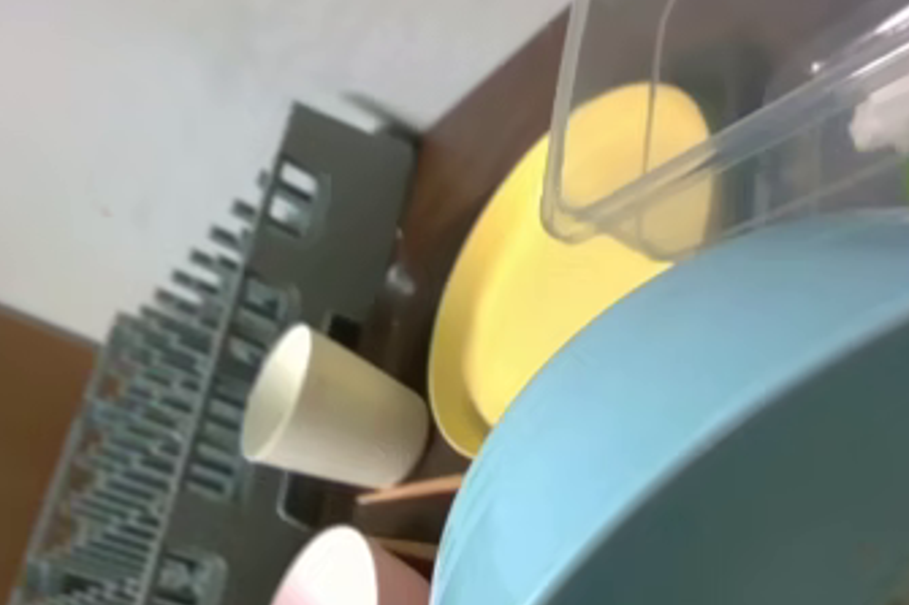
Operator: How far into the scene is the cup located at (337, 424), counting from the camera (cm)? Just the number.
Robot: 46.1
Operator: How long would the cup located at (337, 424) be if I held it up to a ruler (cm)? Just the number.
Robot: 9.9
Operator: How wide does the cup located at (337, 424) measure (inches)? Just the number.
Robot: 2.6
